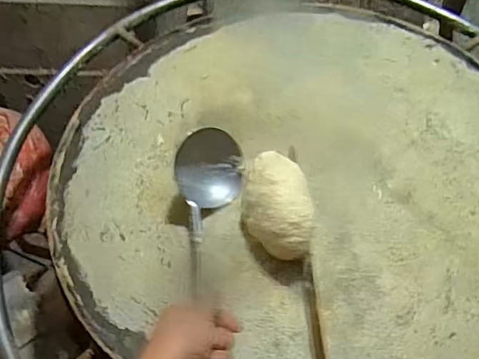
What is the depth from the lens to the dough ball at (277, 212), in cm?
53.3
